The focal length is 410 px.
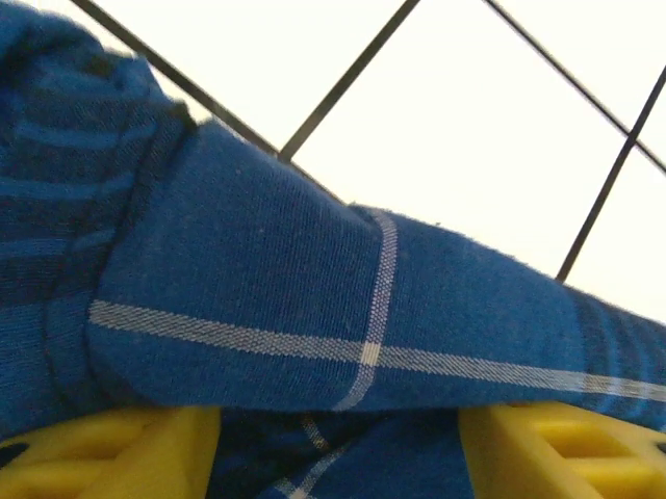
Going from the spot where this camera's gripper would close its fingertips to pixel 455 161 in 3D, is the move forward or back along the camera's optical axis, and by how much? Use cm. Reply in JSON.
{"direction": "forward", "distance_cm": 4.3}

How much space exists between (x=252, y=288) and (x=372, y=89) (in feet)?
0.30

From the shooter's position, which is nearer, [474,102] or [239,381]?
[239,381]

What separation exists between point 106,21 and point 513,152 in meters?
0.13

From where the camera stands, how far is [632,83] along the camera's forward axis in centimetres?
16.5

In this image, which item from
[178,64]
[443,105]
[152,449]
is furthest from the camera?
[443,105]

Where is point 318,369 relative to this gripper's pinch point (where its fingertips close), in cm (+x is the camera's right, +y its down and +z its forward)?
(-0.3, -1.6, -2.8)

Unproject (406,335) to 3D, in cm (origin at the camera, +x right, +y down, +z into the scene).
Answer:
(1.2, 1.4, 6.7)

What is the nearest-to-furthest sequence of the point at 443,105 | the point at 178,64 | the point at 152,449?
the point at 152,449
the point at 178,64
the point at 443,105

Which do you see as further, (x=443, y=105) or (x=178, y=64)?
(x=443, y=105)

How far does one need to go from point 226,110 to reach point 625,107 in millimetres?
155

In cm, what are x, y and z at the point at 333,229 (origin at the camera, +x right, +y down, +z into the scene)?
(0.0, -0.4, 6.8)

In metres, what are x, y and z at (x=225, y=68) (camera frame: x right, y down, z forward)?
(-0.031, -0.054, 0.119)

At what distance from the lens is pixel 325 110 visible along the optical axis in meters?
0.13

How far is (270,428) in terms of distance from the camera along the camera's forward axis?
0.298 feet

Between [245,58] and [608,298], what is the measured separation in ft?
0.49

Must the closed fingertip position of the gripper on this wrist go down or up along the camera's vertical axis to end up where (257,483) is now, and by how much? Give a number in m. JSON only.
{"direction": "down", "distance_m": 0.018}

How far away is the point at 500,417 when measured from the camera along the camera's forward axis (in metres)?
0.07

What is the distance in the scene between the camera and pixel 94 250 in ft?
0.23

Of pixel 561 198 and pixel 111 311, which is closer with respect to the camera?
pixel 111 311

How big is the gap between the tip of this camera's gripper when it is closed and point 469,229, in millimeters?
73

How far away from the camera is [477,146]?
14.0 centimetres

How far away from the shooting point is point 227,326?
2.53 inches

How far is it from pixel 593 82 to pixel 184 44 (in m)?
0.15

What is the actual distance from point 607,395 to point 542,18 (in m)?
0.14

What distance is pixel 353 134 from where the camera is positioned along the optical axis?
128mm

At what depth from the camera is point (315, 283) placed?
0.216ft
